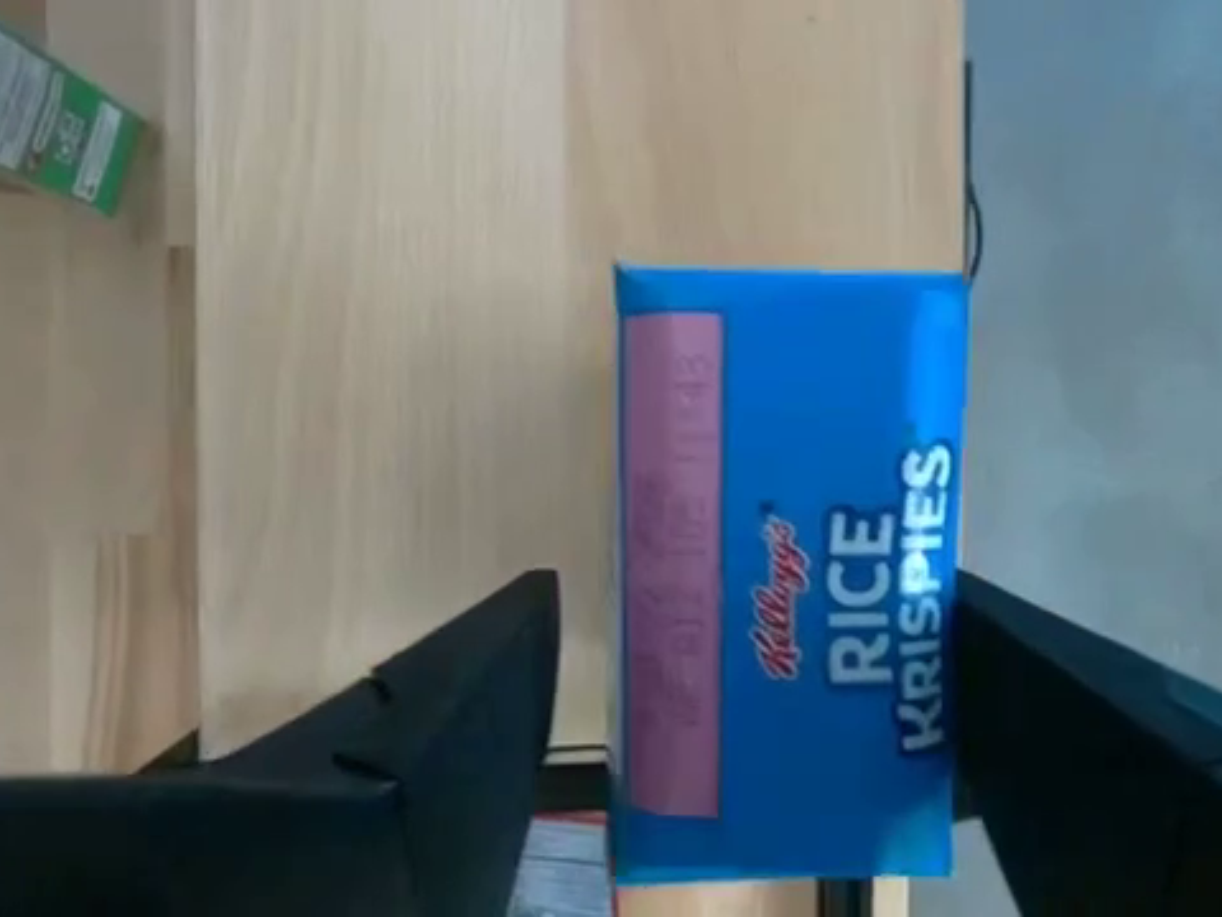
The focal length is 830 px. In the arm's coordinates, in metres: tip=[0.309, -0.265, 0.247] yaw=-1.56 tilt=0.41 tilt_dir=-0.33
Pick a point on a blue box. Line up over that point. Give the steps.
Blue box: at (790, 574)
Spot straight below the gripper: (750, 601)
Offset right in the image ≈ -0.002 m
Offset up in the image ≈ 0.006 m
Image right, in the arm's axes = (cos(yaw), sin(yaw)) = (cos(-1.56), sin(-1.56)) = (0.011, -1.000)
Image up, in the arm's axes = (-sin(yaw), cos(yaw)) = (1.000, 0.011)
Move = offset right × image right + offset up × image up = -0.002 × (0.011, -1.000) + 0.006 × (1.000, 0.011) = (0.006, 0.002) m
Target = tip + move = (0.309, -0.265) + (0.006, 0.002) = (0.315, -0.263) m
Length of the move = √(0.006² + 0.002²) = 0.006 m
Already lined up (within 0.02 m)? 0.006 < 0.02, so yes
